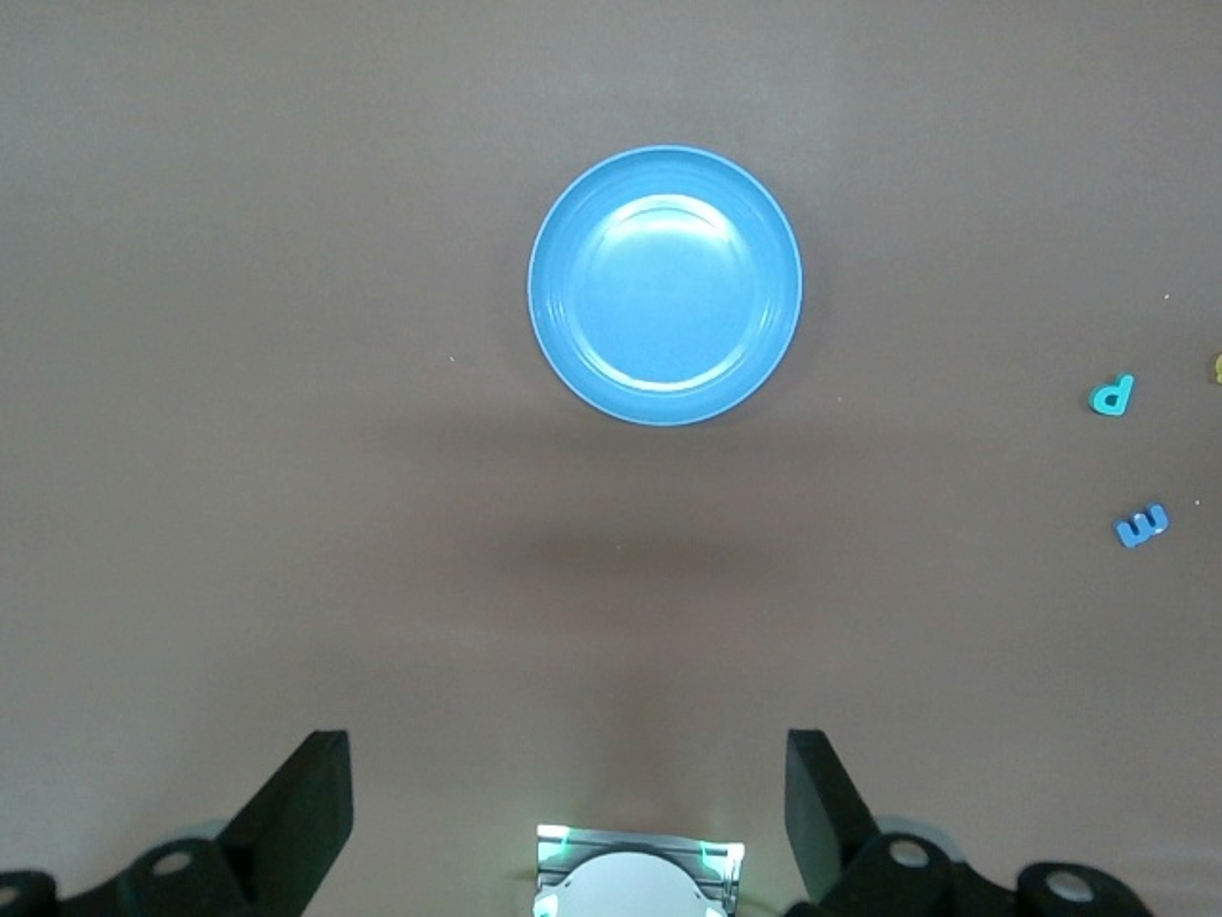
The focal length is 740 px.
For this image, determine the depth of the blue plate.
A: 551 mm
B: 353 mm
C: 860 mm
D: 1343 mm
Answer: A
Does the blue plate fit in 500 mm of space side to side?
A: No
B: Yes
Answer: B
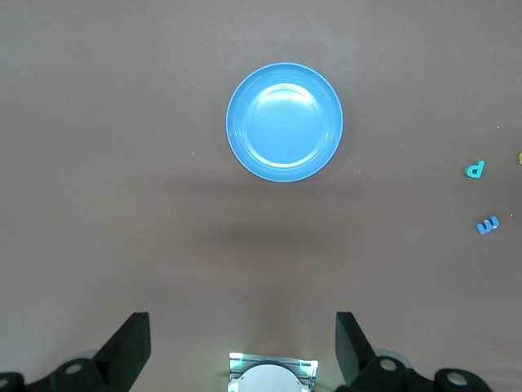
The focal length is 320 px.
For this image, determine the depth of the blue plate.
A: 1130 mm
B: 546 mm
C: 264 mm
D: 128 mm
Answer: B
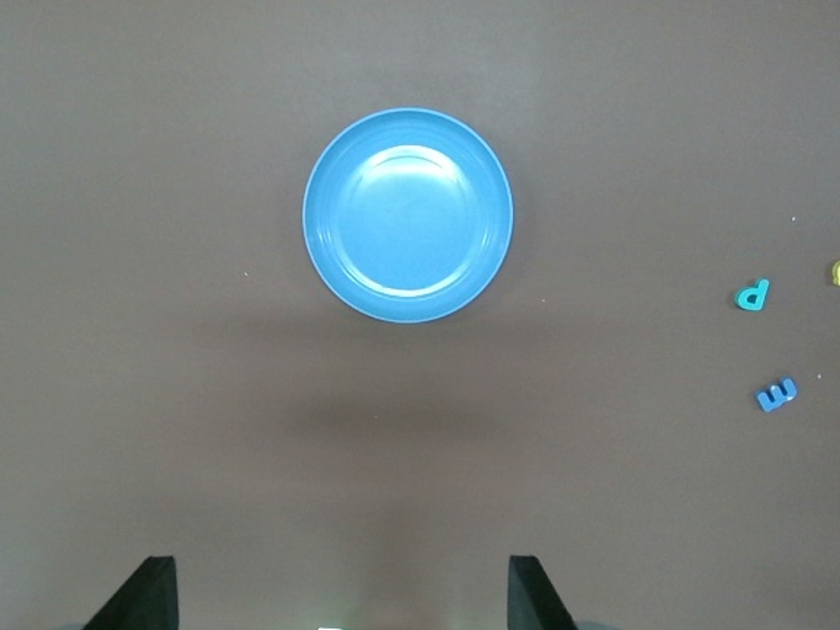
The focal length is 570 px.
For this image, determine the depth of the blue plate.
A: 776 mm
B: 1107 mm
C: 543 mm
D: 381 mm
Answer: C
